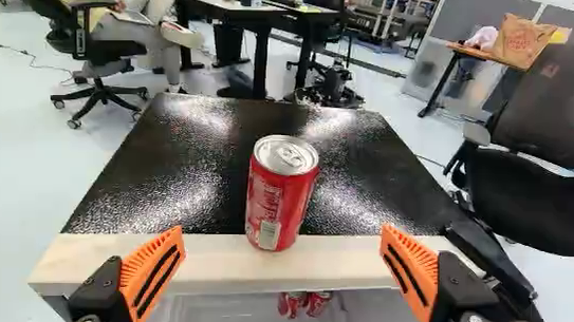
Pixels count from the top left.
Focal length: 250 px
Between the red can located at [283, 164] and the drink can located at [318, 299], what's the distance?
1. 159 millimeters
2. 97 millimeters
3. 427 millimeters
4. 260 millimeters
3
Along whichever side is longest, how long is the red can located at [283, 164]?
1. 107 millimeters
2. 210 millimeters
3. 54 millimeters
1
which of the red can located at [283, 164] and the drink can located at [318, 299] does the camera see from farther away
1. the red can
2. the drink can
2
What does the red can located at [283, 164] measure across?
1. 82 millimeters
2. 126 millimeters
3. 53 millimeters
3
